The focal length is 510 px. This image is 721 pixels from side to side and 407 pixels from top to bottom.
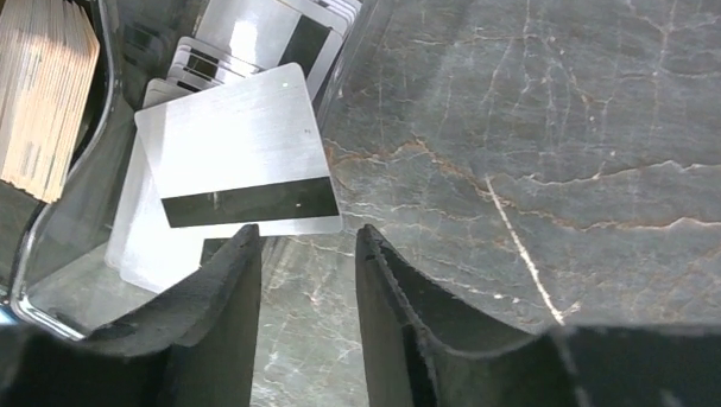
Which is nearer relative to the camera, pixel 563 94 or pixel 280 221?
pixel 280 221

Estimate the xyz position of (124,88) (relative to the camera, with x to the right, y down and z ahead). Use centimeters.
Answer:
(-8.6, -4.2, 17.8)

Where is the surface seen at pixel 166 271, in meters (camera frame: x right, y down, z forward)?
(-0.082, 0.029, 0.212)

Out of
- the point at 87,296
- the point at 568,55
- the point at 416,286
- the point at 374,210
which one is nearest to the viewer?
the point at 416,286

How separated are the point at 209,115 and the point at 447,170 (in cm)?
9.4

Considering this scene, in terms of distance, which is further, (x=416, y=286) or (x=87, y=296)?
(x=87, y=296)

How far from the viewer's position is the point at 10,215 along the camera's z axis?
0.805 feet

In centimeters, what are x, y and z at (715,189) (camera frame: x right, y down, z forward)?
(12.6, -0.5, 19.4)

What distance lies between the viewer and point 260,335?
24.1 cm

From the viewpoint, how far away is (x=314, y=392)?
245 millimetres

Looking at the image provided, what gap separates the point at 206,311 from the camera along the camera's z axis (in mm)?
84

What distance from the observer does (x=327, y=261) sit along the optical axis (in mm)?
226

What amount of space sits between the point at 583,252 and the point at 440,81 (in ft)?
0.283

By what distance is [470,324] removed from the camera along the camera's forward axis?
81mm

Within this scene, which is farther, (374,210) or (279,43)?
(374,210)

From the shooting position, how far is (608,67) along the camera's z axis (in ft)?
0.619

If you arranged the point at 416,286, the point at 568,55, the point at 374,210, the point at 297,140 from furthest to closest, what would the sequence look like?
the point at 374,210 → the point at 568,55 → the point at 297,140 → the point at 416,286

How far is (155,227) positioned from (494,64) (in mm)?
148

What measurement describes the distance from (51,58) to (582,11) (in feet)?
0.589

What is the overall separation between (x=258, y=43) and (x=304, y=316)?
12.2 centimetres

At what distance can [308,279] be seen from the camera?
23.0 centimetres

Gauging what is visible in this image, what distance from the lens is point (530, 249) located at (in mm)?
211
